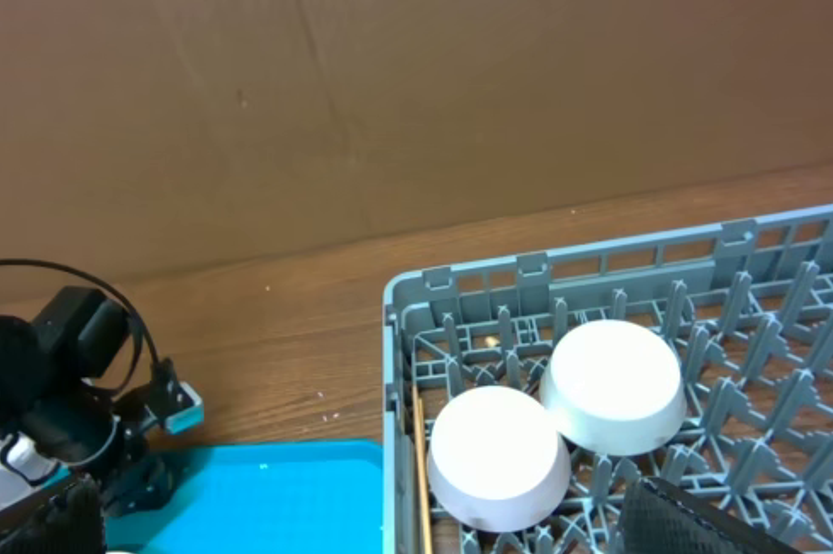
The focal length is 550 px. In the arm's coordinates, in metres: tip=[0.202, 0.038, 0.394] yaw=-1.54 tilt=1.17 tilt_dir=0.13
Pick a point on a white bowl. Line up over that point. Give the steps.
White bowl: pixel (497, 452)
Going straight down, the gripper lands: below the picture
Gap right in the picture ≈ 0.027 m
Gap up in the picture ≈ 0.162 m
Picture right, in the arm's axes = (cos(yaw), sin(yaw)) = (cos(-1.54), sin(-1.54)) = (0.031, -1.000)
Picture up, in the arm's axes = (-sin(yaw), cos(yaw)) = (1.000, 0.031)
Move = gap right × picture right + gap up × picture up = 0.027 × (0.031, -1.000) + 0.162 × (1.000, 0.031) = (0.163, -0.022) m
Target = tip + move = (0.202, 0.038) + (0.163, -0.022) = (0.365, 0.016) m
Length of the move = √(0.163² + (-0.022)²) = 0.164 m
Lined up before the move (within 0.02 m)? 0.164 ≥ 0.02, so no
